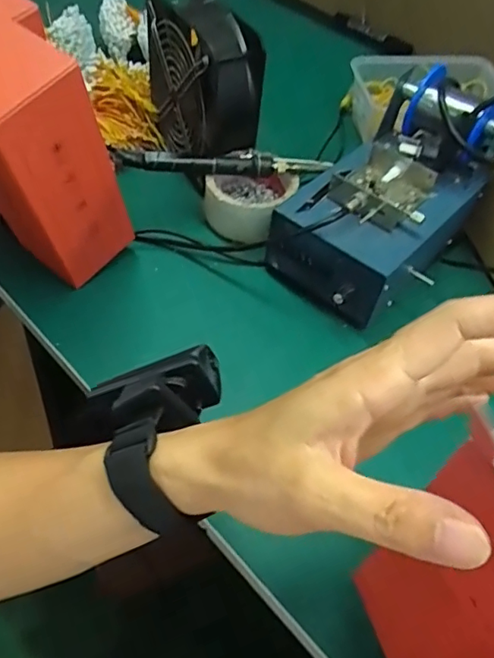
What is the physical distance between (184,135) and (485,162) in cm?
28.3

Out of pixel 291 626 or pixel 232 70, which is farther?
pixel 232 70

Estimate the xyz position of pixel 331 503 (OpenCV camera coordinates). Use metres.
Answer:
(0.029, 0.060, 0.184)

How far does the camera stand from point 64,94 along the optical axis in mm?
337

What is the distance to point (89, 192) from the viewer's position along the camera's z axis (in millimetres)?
413

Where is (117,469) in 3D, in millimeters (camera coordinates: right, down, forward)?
(-61, 66, 247)

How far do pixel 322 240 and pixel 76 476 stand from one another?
0.886 feet

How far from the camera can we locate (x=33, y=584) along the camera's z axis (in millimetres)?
291

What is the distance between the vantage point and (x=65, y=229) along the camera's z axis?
0.421m

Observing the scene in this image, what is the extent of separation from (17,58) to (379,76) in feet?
1.473

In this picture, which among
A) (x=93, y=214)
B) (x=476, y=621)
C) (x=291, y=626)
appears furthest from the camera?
(x=93, y=214)

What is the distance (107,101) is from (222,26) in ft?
0.578

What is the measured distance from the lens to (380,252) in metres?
0.440

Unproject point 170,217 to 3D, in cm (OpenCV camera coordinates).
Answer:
(-8.1, -11.7, 56.4)

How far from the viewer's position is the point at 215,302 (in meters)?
0.510

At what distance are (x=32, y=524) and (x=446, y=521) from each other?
197 mm

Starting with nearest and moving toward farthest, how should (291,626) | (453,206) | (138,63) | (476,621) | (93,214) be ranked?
1. (476,621)
2. (291,626)
3. (93,214)
4. (453,206)
5. (138,63)

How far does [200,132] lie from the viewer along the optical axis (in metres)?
0.531

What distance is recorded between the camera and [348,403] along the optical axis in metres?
0.207

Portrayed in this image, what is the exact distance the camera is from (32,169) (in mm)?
358

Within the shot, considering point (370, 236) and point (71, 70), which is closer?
point (71, 70)

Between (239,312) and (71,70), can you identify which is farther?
(239,312)

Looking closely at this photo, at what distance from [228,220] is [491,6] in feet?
2.551
